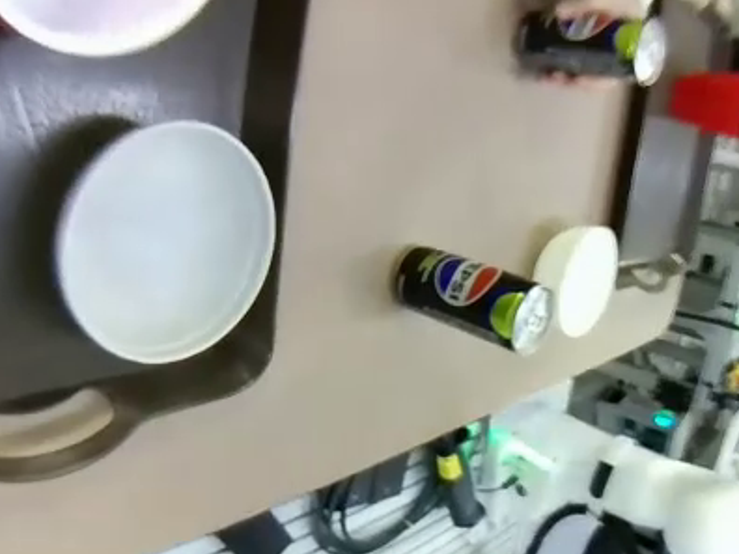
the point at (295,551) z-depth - 672 mm
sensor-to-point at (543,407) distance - 977 mm
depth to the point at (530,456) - 922 mm
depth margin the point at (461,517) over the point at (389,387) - 343 mm
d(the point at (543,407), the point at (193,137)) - 780 mm
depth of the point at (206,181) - 353 mm
